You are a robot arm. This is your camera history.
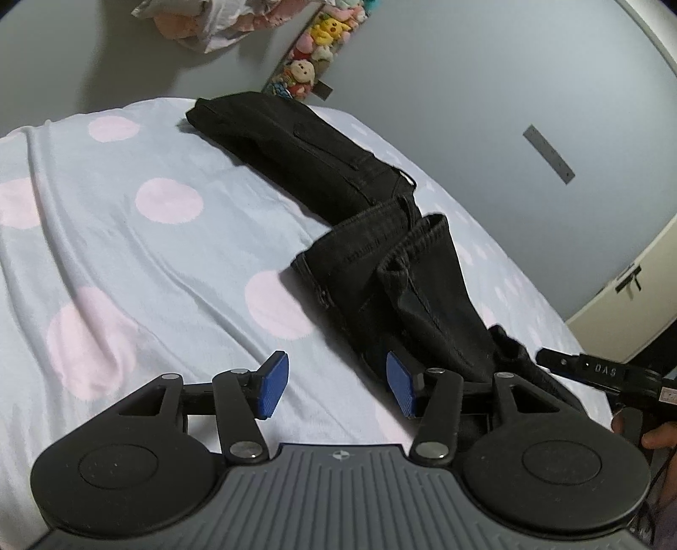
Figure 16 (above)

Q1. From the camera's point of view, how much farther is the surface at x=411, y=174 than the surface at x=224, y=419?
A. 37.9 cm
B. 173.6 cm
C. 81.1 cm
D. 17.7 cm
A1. C. 81.1 cm

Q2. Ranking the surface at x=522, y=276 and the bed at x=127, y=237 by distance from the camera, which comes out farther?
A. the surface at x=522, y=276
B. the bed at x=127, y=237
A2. A. the surface at x=522, y=276

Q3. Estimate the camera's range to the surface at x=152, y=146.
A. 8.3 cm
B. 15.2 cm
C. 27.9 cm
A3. C. 27.9 cm

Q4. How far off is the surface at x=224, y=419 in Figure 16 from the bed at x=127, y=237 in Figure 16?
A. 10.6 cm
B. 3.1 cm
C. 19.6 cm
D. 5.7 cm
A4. C. 19.6 cm

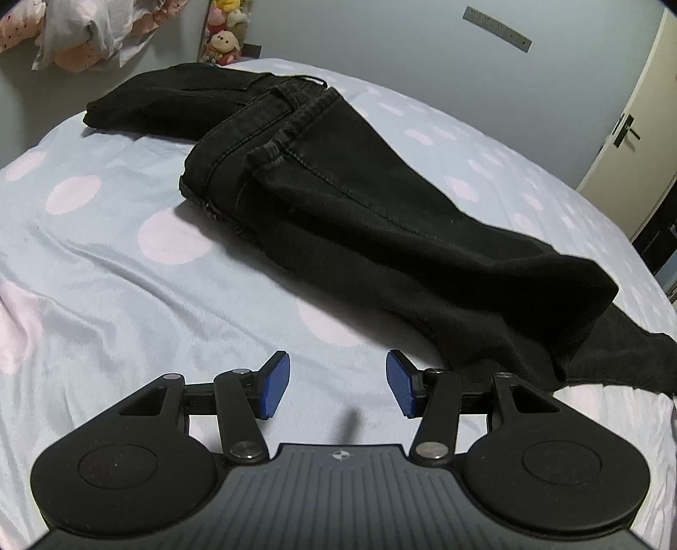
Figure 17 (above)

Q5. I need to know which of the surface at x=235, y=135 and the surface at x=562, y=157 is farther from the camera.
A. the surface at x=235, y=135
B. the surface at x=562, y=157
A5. B. the surface at x=562, y=157

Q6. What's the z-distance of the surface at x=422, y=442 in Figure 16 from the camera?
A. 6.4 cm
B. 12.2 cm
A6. A. 6.4 cm

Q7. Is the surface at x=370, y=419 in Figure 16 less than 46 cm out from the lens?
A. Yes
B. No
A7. A. Yes

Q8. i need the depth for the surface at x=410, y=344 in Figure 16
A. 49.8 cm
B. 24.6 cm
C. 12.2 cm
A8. B. 24.6 cm

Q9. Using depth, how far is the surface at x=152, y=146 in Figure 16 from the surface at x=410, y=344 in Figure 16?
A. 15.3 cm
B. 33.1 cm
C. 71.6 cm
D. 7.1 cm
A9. B. 33.1 cm

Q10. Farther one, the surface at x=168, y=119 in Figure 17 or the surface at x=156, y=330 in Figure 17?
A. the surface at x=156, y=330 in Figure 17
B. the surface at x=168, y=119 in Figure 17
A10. B. the surface at x=168, y=119 in Figure 17

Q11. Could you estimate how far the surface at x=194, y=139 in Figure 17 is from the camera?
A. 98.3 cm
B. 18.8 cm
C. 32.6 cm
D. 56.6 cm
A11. C. 32.6 cm

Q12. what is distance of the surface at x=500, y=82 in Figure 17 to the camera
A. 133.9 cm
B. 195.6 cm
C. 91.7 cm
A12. A. 133.9 cm

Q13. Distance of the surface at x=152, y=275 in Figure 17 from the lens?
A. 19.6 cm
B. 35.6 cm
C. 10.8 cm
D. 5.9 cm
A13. A. 19.6 cm

